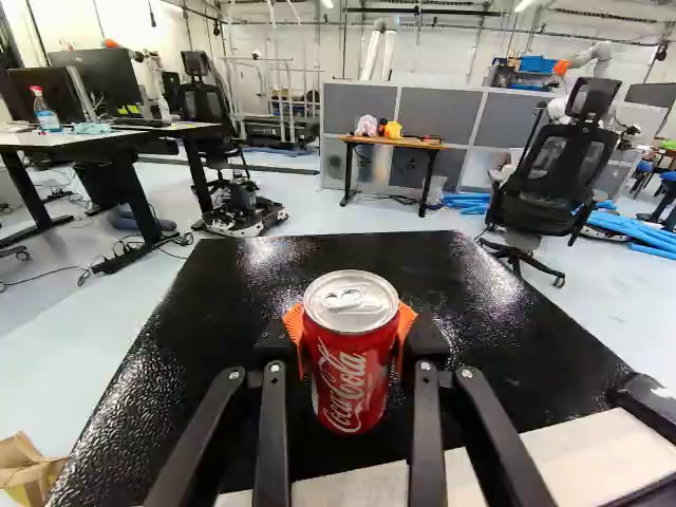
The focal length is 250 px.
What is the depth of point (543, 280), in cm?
178.9
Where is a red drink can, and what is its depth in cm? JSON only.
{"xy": [353, 370], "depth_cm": 13.8}
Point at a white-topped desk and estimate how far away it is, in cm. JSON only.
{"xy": [195, 130], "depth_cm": 164.9}
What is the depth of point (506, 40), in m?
5.80
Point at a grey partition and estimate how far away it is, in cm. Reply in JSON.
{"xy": [432, 106], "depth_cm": 258.1}
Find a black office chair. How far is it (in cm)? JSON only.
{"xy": [550, 174], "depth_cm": 140.6}
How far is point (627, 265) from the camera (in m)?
2.04
